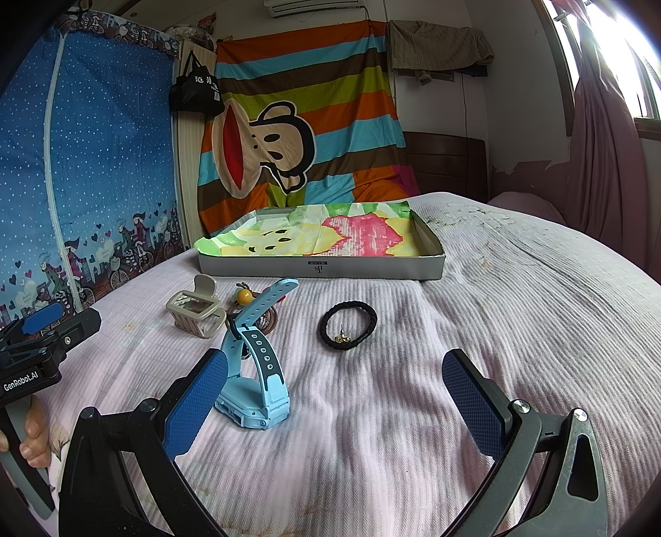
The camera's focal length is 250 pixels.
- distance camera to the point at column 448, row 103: 1.37 m
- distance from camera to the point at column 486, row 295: 0.23 m
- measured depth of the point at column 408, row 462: 0.12 m
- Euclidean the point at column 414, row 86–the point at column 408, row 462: 2.02 m
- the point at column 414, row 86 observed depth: 1.37 m
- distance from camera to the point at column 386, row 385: 0.17 m
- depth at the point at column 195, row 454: 0.12 m
